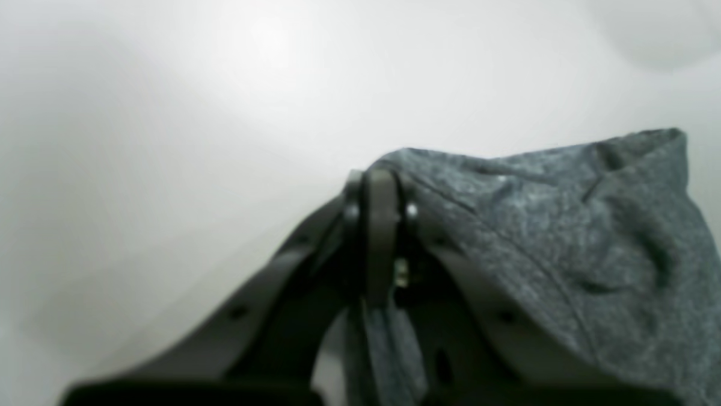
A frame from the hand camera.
<question>I want to know how far pixel 116,150 is from the camera. Measure in mm. No need to be exact.</question>
<answer>119</answer>
<question>Estimate depth: pixel 263,191. Measure in mm. No need to be exact.</question>
<answer>132</answer>
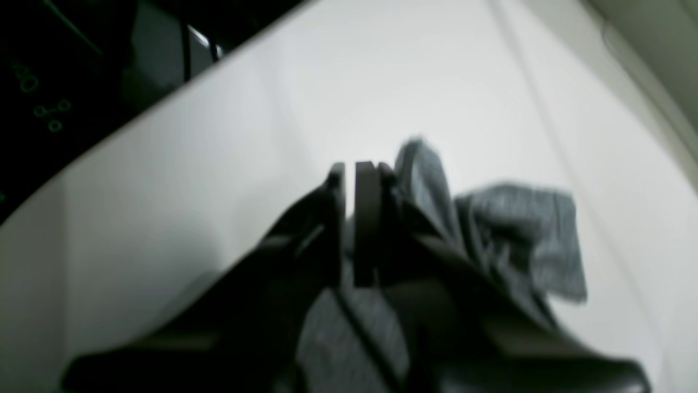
<question>I want to know how far pixel 81,320 is from the camera. Measure in mm. No need to be exact.</question>
<answer>163</answer>
<question>Estimate depth: the t-shirt @ 518,235. Measure in mm. No need to be exact.</question>
<answer>276</answer>
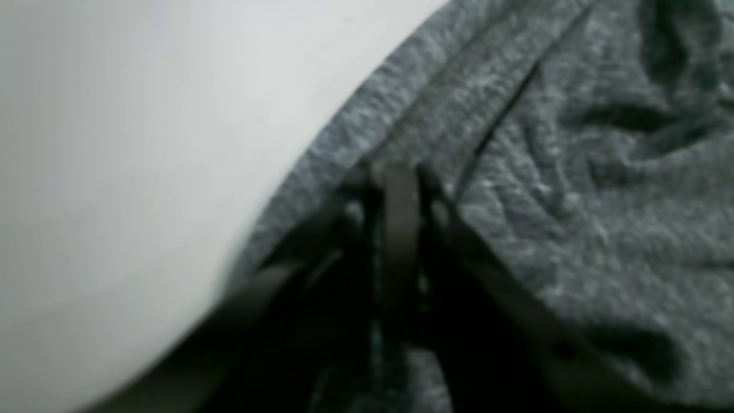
<question>I want to know how far pixel 519,222 is from the camera. Measure in mm. No need to be exact.</question>
<answer>115</answer>
<question>Estimate depth: the t-shirt @ 651,242. Measure in mm. No need to be exact.</question>
<answer>116</answer>
